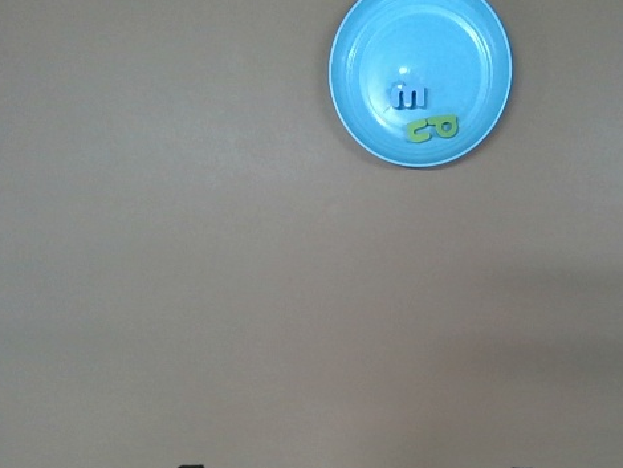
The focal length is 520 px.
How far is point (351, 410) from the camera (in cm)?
66.3
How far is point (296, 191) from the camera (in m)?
0.61
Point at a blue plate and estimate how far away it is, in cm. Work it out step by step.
Location: (419, 57)
Edges: (329, 72), (510, 72)
Size in pixels = 510 - 329 = 181 px
Actual size ≈ 19.9 cm
Distance from the camera = focal length · actual size / size in pixels = 520 · 19.9 / 181 = 57.2 cm
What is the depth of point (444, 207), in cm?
60.9
